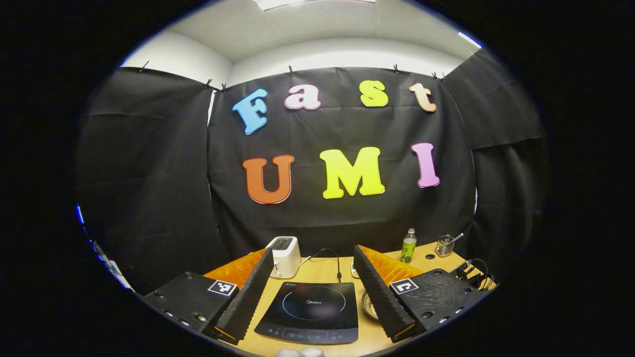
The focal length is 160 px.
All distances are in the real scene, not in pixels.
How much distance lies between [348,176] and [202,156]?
2.869 ft

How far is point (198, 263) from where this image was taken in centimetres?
60.1

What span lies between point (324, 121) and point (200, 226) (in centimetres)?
97.3

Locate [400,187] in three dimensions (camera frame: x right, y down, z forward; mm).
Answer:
(454, 41, 760)

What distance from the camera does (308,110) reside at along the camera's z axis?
0.811 metres

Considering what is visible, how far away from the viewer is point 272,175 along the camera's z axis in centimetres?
83.9

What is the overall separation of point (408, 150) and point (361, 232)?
1.859 ft

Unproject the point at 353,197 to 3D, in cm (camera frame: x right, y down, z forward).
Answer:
(19.5, 9.4, 79.3)

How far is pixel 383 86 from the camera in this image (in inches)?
29.60

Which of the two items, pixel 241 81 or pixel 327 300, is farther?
pixel 241 81

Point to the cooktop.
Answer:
(310,310)

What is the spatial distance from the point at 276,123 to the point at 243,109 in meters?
0.283

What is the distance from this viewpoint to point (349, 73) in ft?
2.521

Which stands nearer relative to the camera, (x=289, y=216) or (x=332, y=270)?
(x=332, y=270)

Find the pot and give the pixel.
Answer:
[369, 305]

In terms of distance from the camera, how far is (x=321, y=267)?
0.637 metres

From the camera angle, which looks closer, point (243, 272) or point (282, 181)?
point (243, 272)

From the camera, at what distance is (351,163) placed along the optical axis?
0.797 m

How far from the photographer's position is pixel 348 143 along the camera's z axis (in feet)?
2.612
